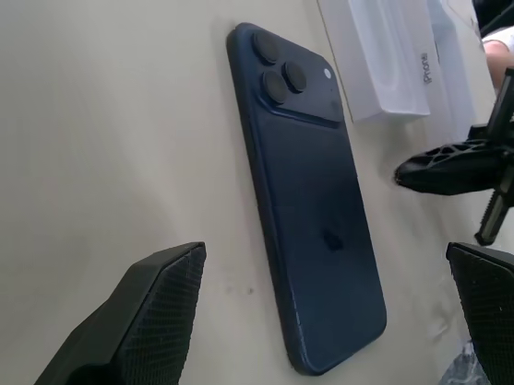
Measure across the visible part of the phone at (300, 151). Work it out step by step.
Physical span: about 15.7 cm
Opposite edges: (278, 36), (342, 361)
Span in the image = sqrt((342 - 278)^2 + (361 - 36)^2) = 331 px
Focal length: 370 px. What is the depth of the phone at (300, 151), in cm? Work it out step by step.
Distance = focal length * physical span / span in the image = 370 * 15.7 / 331 = 17.5 cm
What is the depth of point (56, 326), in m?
0.090
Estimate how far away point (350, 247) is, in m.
0.187
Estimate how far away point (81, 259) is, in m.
0.098
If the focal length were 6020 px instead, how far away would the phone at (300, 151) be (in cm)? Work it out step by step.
Distance = focal length * physical span / span in the image = 6020 * 15.7 / 331 = 285.5 cm
